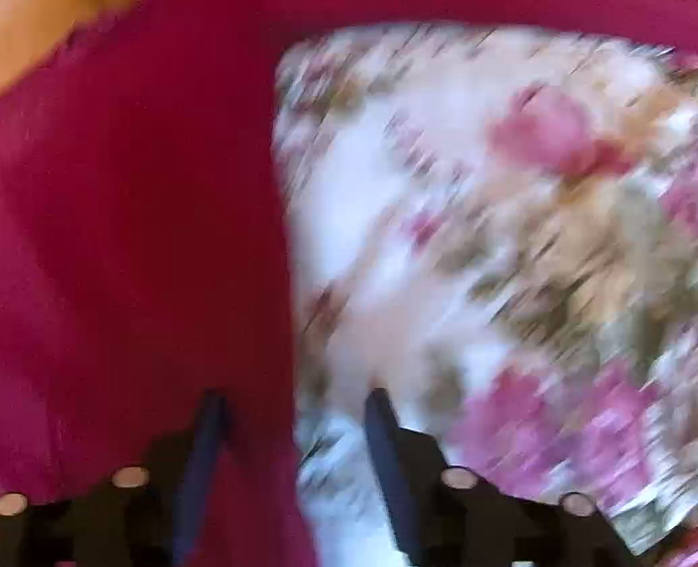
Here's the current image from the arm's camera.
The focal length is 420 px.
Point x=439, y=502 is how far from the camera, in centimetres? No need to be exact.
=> 7
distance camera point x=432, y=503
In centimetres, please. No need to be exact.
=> 7
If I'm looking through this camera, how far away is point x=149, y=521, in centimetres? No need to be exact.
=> 6
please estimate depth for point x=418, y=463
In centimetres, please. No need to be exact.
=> 8
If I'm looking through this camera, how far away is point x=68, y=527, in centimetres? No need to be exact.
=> 5
